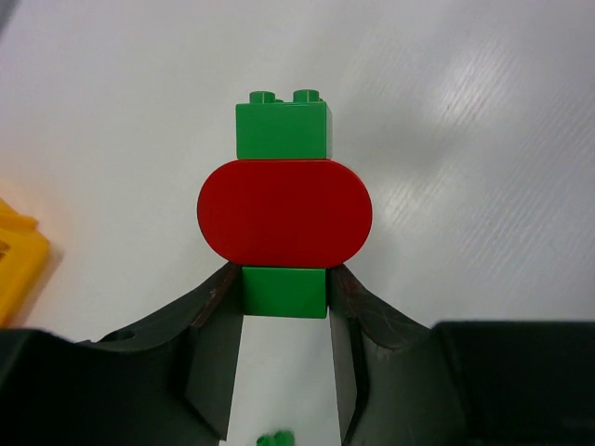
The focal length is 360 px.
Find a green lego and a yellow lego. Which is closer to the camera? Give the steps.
Green lego: pixel (275, 129), depth ≈ 12.2 cm
Yellow lego: pixel (23, 246), depth ≈ 34.8 cm
Compare the depths: 12.2 < 34.8
Closer: green lego
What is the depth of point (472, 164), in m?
0.28
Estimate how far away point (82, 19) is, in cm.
39.2
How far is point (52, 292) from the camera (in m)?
0.38
